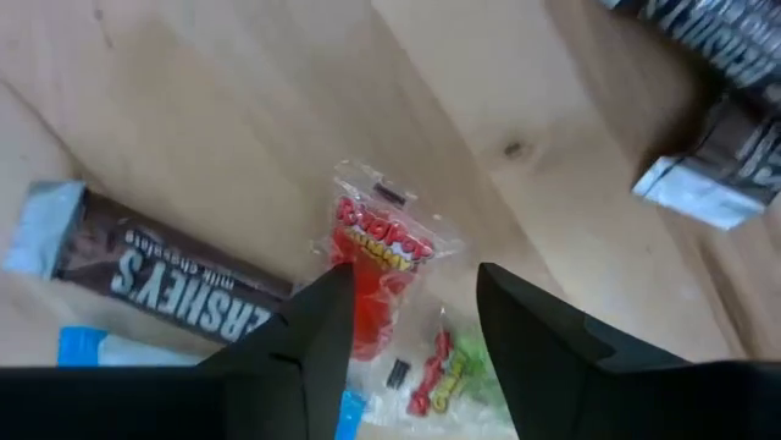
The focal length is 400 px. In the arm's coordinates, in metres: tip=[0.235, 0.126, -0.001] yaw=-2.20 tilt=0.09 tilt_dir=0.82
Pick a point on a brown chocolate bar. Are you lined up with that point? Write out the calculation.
Brown chocolate bar: at (88, 243)
Going straight down, the gripper lands at: (427, 277)
Error right in the picture ≈ -0.096 m
Error up in the picture ≈ 0.009 m
Picture right, in the arm's axes = (cos(yaw), sin(yaw)) = (cos(-2.20), sin(-2.20)) = (-0.589, -0.808)
Picture up, in the arm's axes = (-sin(yaw), cos(yaw)) = (0.808, -0.589)
Move = error right · picture right + error up · picture up = -0.096 · (-0.589, -0.808) + 0.009 · (0.808, -0.589) = (0.064, 0.072) m
Goal = tip + move = (0.235, 0.126) + (0.064, 0.072) = (0.299, 0.198) m
Distance to move = √(0.064² + 0.072²) = 0.096 m
Lined up (within 0.02 m)? 0.096 ≥ 0.02, so no
